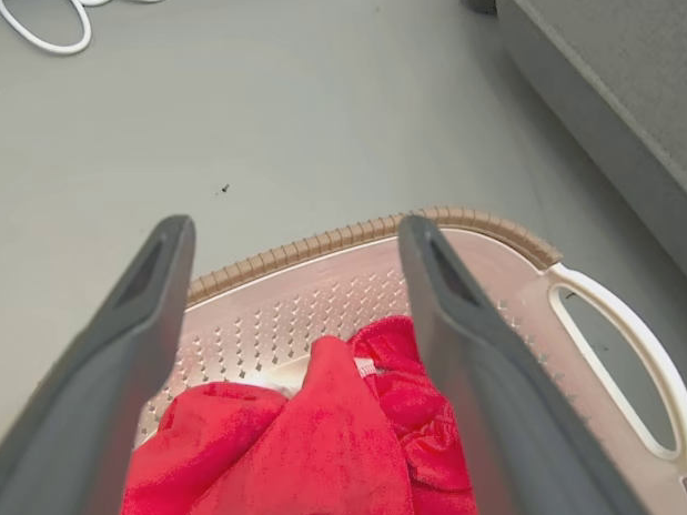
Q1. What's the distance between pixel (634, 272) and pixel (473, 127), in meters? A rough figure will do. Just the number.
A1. 0.20

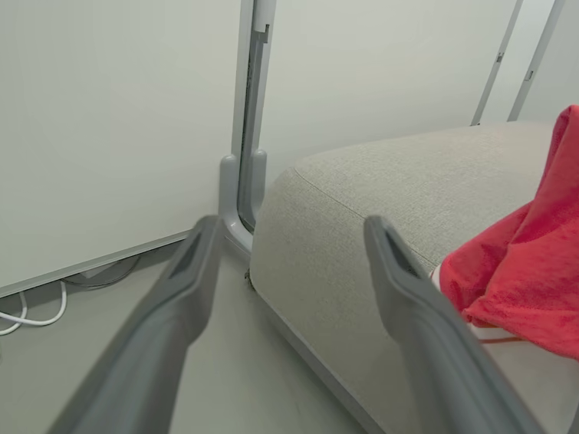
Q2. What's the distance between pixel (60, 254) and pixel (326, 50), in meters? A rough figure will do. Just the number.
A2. 0.67

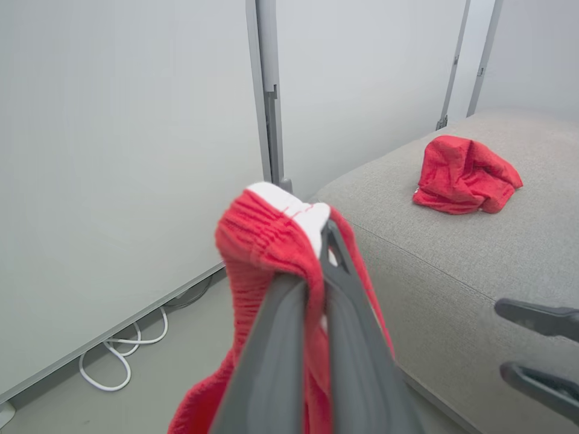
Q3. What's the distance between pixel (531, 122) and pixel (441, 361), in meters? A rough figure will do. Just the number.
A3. 0.84

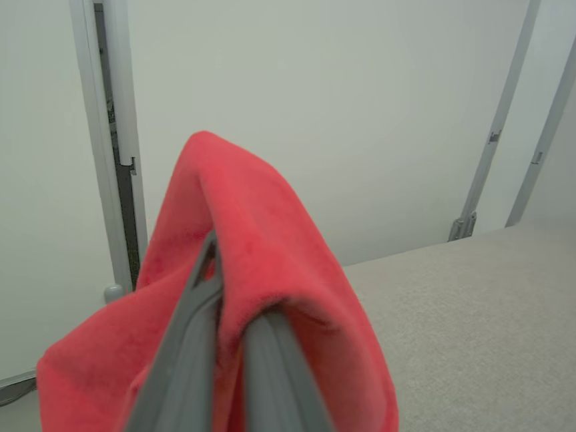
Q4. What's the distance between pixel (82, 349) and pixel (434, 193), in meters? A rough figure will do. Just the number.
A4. 1.07

